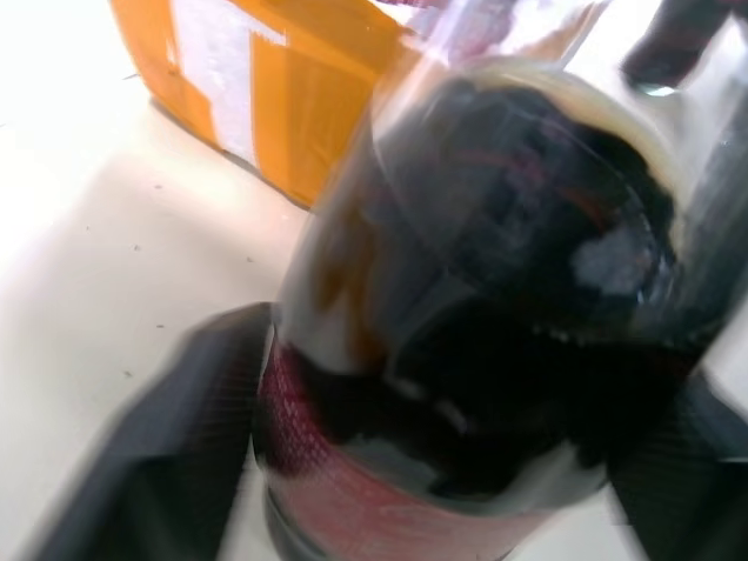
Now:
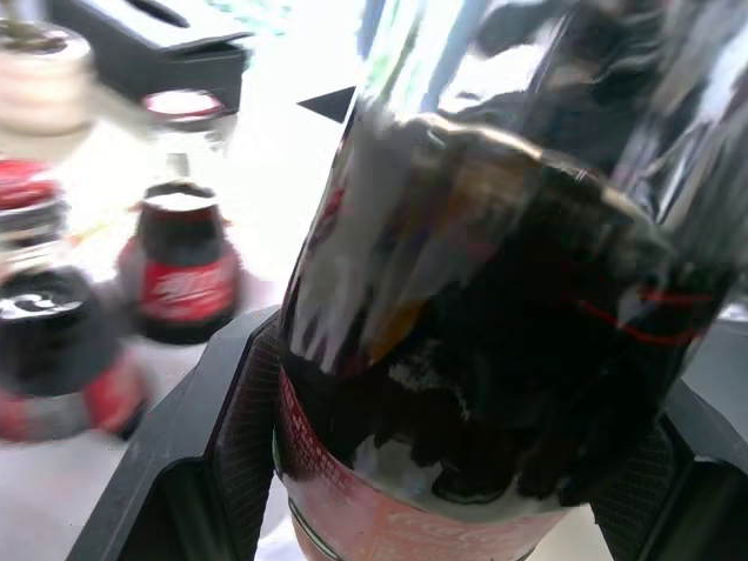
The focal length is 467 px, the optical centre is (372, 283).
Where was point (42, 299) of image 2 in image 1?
out of view
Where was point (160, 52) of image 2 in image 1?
out of view
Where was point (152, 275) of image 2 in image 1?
out of view
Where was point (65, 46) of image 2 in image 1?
out of view
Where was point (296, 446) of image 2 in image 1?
on the gripper
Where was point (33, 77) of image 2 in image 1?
out of view
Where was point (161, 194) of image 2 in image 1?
out of view
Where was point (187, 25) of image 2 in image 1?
out of view
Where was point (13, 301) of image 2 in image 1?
out of view
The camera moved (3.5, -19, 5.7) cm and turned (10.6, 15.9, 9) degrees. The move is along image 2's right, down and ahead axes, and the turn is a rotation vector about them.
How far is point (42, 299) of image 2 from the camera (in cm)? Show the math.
Match in image 1: out of view, so can't triangulate
Estimated depth ≈ 15.6 cm
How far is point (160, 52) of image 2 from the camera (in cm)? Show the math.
Match in image 1: out of view, so can't triangulate
Estimated depth ≈ 47.7 cm
